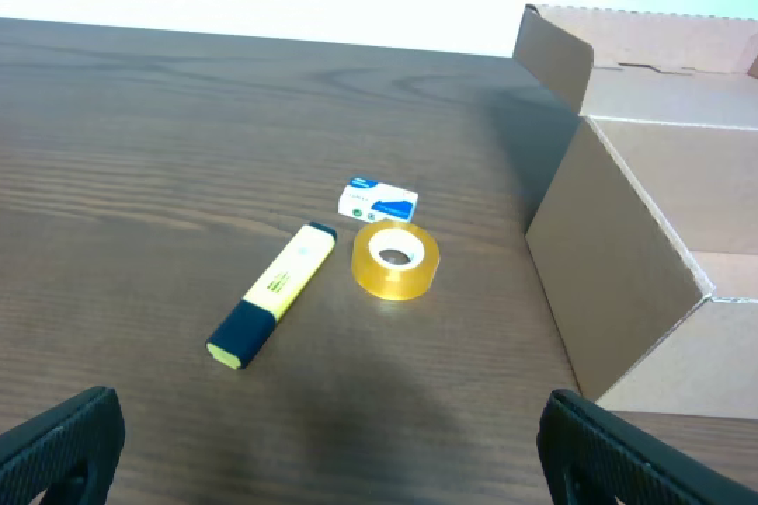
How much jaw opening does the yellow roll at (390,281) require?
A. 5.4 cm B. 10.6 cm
A.
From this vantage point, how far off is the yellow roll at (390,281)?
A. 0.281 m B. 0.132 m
A.
